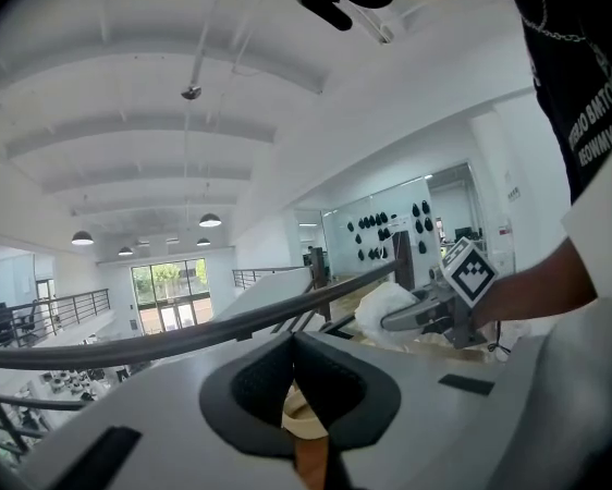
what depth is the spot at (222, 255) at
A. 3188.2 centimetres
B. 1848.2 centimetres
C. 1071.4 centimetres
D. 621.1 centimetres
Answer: D
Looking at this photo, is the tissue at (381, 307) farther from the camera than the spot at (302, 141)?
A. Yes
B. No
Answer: B
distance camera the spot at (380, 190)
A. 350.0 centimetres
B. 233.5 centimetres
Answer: A
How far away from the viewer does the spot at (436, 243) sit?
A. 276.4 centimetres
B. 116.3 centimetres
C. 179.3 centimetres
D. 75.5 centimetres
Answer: A
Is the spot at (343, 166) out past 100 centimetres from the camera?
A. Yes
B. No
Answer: A
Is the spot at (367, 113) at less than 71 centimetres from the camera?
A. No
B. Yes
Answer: A
